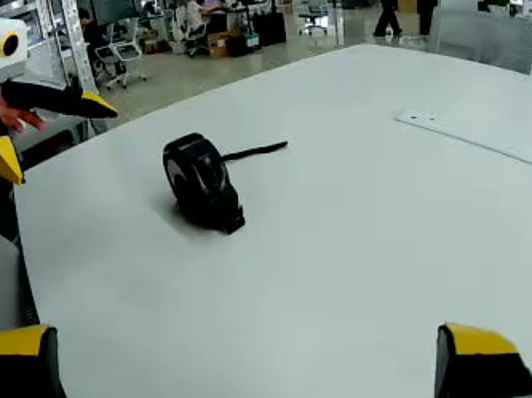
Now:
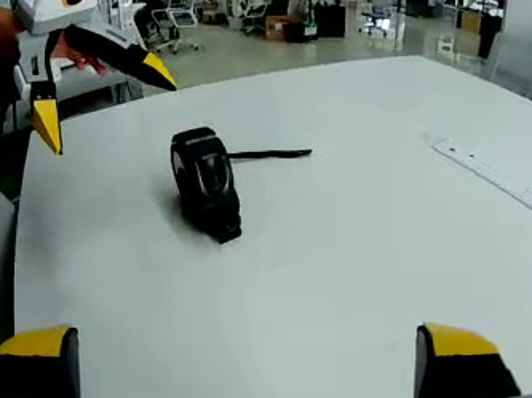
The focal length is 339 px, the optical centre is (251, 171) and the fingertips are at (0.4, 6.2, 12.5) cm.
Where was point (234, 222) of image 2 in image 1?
[237, 213]
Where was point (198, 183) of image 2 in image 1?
[198, 182]
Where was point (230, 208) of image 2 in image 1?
[231, 201]
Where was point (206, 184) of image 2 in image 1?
[206, 182]
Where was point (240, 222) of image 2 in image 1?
[242, 213]
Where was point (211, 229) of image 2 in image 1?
[216, 223]
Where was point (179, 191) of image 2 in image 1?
[176, 196]
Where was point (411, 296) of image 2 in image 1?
[410, 262]
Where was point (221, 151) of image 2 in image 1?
[213, 150]
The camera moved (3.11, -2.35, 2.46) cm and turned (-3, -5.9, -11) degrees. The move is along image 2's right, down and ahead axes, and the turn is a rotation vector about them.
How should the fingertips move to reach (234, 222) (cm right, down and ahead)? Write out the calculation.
Same point in image 1: (237, 213)
Lens distortion: small
With the camera's turn undone = (237, 213) rotated by (3, 5.9, 11) degrees = (266, 195)
Shift in x = 266 - 234 = 32 px
Pixels from centre = 266 - 251 = 15 px
Depth = (focal length * move right - pixels from centre * move ahead) / shift = (339 * 3.11 - 15 * 2.46) / 32 = (1054.29 - 36.9) / 32 = 1017.39 / 32 = 31.8 cm
Right of the camera = (x - centre x) * depth / focal length = (234 - 251) * 31.8 / 339 = -1.6 cm
Down from the camera = (y - centre y) * depth / focal length = (222 - 171) * 31.8 / 339 = 4.8 cm
Offset = (right, down, depth) - fingertips = (-1.6, 4.8, 31.8) - (0.4, 6.2, 12.5) = (-2.0, -1.4, 19.3) cm
Would the fingertips close on that exact spot? no
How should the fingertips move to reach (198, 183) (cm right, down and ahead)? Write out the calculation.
Same point in image 1: (198, 182)
Lens distortion: small
With the camera's turn undone = (198, 182) rotated by (3, 5.9, 11) degrees = (234, 157)
Shift in x = 234 - 198 = 36 px
Pixels from centre = 234 - 251 = -17 px
Depth = (focal length * move right - pixels from centre * move ahead) / shift = (339 * 3.11 - (-17) * 2.46) / 36 = (1054.29 - (-41.82)) / 36 = 1096.11 / 36 = 30.4 cm
Right of the camera = (x - centre x) * depth / focal length = (198 - 251) * 30.4 / 339 = -4.8 cm
Down from the camera = (y - centre y) * depth / focal length = (183 - 171) * 30.4 / 339 = 1.1 cm
Offset = (right, down, depth) - fingertips = (-4.8, 1.1, 30.4) - (0.4, 6.2, 12.5) = (-5.2, -5.1, 17.9) cm
Would the fingertips close on that exact spot? no
